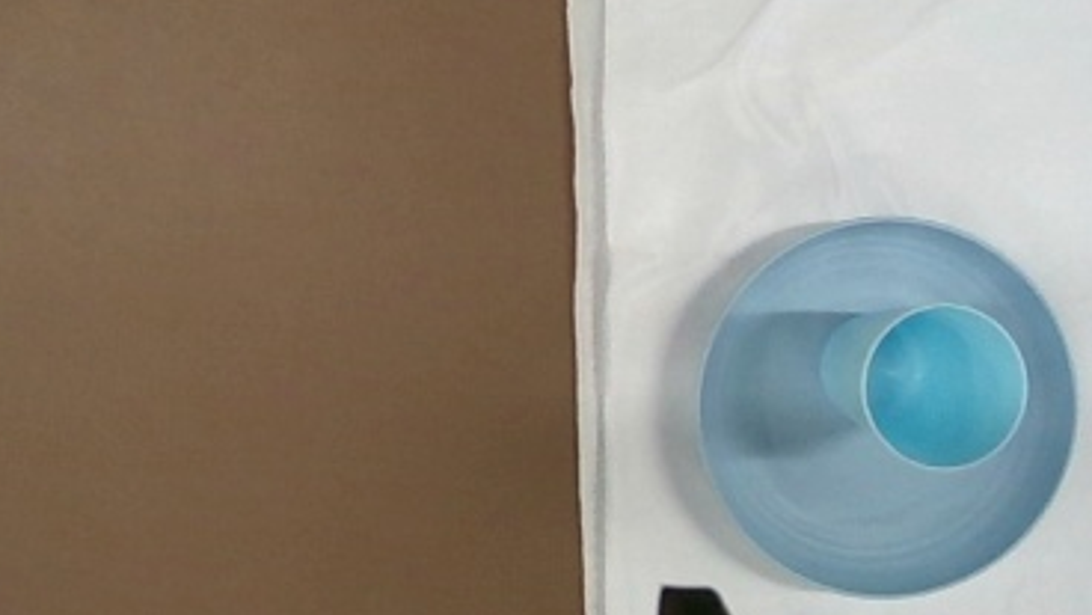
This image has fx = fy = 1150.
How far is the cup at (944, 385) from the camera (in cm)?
52.1
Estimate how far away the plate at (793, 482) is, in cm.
60.4
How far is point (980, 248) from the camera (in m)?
0.604
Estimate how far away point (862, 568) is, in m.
0.601
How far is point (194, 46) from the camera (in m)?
0.618
